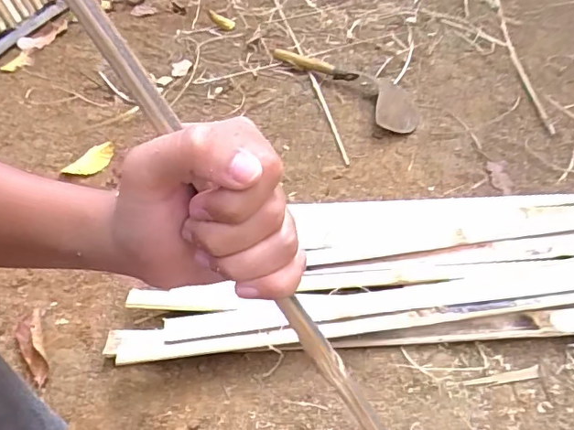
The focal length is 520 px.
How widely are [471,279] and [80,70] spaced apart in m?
0.924

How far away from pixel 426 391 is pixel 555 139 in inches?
23.63

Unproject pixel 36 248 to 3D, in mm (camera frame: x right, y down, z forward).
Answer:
(-137, 18, 277)

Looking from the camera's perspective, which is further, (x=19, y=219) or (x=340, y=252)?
(x=340, y=252)

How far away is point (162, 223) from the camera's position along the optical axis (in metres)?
0.232

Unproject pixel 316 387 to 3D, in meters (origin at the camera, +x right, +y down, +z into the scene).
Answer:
(0.033, 0.200, 0.604)

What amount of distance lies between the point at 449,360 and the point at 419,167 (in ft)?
1.184

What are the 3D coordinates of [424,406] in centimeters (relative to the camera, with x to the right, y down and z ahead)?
(15.2, 21.3, 58.5)

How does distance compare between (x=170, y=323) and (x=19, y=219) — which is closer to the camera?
(x=19, y=219)

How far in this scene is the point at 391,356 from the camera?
627mm

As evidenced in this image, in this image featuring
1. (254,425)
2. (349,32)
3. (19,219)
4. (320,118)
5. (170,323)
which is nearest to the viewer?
(19,219)

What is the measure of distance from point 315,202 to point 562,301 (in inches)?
14.12

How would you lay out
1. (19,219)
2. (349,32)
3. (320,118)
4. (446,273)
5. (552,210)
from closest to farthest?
(19,219)
(446,273)
(552,210)
(320,118)
(349,32)

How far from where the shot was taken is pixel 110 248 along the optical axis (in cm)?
25.6

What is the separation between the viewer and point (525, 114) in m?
1.024

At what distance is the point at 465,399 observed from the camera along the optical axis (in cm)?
58.9

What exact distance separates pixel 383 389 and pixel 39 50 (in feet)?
3.608

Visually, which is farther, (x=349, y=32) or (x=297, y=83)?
(x=349, y=32)

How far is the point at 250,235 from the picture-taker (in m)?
0.237

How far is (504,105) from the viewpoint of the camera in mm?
1041

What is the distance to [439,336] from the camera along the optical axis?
63.8cm

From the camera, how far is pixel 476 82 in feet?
3.605

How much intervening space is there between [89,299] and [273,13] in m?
0.917
